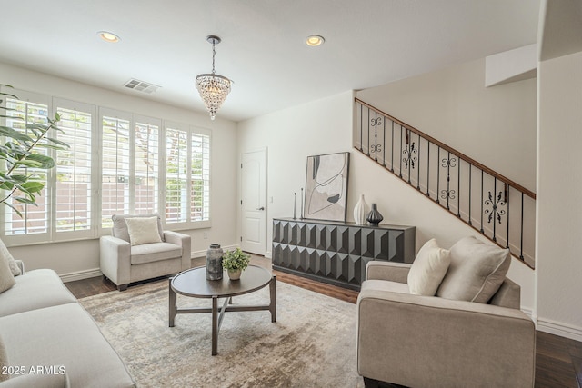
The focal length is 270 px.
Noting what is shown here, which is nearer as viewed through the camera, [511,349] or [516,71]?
[511,349]

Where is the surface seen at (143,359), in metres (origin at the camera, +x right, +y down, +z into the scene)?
(-1.08, 1.21, 1.98)

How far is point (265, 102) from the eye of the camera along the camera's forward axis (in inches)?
182

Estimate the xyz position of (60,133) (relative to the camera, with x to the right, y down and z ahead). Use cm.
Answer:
(-302, -80, 355)

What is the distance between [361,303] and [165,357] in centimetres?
150

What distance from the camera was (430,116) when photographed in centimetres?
380

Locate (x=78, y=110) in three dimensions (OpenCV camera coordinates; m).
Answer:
(-2.97, -1.17, 3.79)

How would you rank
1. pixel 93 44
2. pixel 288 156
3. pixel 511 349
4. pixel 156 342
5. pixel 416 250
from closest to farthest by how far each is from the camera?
pixel 511 349 < pixel 156 342 < pixel 93 44 < pixel 416 250 < pixel 288 156

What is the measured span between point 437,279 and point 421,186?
2.38m

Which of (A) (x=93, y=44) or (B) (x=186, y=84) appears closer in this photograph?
(A) (x=93, y=44)

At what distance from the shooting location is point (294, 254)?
4133 millimetres

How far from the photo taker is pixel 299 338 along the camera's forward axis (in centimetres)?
226

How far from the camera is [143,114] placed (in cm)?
443

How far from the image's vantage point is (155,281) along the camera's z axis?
378cm

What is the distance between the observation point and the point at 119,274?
10.9 feet

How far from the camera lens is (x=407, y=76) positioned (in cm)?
358

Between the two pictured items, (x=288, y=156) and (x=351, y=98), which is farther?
(x=288, y=156)

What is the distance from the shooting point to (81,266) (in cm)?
386

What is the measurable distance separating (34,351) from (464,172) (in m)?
4.26

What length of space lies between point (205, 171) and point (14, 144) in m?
3.11

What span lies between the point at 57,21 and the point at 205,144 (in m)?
2.88

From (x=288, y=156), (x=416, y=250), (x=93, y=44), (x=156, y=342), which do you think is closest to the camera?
(x=156, y=342)

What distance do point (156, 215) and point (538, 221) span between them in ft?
15.7
